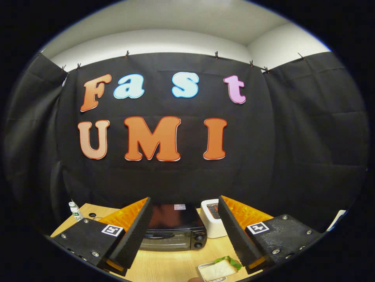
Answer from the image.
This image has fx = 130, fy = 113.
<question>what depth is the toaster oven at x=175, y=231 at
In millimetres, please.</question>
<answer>About 293 millimetres.</answer>
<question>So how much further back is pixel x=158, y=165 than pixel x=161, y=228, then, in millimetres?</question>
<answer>Approximately 445 millimetres.</answer>
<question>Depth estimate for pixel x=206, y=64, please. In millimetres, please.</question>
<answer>Roughly 849 millimetres.</answer>
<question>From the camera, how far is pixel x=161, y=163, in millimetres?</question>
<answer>Around 754 millimetres.</answer>
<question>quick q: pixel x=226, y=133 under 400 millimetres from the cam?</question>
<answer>Nope</answer>
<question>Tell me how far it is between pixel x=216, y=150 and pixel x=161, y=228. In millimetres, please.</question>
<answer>Estimated: 617 millimetres.</answer>
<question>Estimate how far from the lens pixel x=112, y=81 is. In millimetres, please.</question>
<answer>746 millimetres from the camera.</answer>
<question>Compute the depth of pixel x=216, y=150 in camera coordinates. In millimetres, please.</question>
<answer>It's about 807 millimetres away.</answer>
